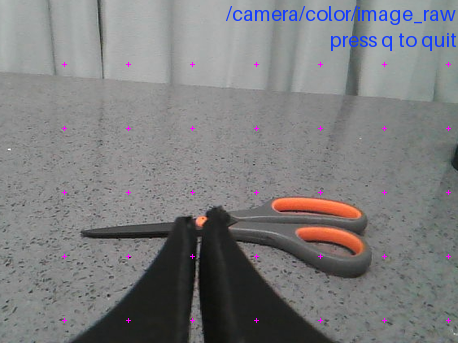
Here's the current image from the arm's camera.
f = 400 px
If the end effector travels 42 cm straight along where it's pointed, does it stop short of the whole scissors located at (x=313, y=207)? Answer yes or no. no
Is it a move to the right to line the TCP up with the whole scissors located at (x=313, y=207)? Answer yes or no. yes
